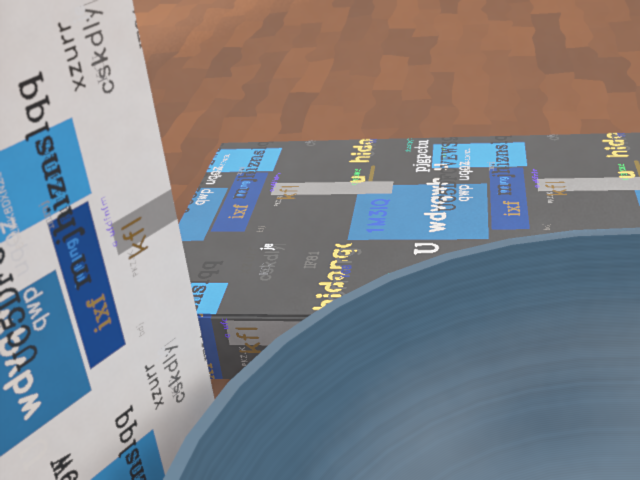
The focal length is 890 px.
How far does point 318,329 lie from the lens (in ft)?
0.667

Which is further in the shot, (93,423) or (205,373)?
(205,373)

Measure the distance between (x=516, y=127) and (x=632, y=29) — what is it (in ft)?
0.497

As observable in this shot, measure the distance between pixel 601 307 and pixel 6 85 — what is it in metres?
0.156

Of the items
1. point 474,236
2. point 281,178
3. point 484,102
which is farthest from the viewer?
point 484,102

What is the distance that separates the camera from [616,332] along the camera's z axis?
0.229 m

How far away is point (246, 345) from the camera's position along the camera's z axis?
28.2 centimetres

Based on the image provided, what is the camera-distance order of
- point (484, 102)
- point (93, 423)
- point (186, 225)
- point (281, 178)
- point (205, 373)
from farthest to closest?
point (484, 102) → point (281, 178) → point (186, 225) → point (205, 373) → point (93, 423)

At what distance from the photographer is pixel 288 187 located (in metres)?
0.345

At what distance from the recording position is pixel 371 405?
0.216 meters

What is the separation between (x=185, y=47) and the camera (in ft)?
1.897

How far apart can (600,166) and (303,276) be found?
126 millimetres

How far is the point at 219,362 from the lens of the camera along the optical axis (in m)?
0.287

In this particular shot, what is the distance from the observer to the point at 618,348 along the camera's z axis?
22.9 centimetres

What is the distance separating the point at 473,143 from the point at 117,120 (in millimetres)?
228

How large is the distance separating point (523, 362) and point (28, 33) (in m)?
0.148

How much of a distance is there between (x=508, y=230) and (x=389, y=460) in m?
0.115

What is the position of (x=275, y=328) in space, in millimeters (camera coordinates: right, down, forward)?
(-14, 27, 276)

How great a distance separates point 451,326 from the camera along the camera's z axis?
224 millimetres

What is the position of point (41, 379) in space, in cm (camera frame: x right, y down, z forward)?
(-5.0, 2.5, 15.9)

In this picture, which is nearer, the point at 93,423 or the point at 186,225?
the point at 93,423

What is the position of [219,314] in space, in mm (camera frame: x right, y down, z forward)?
(-31, 23, 278)
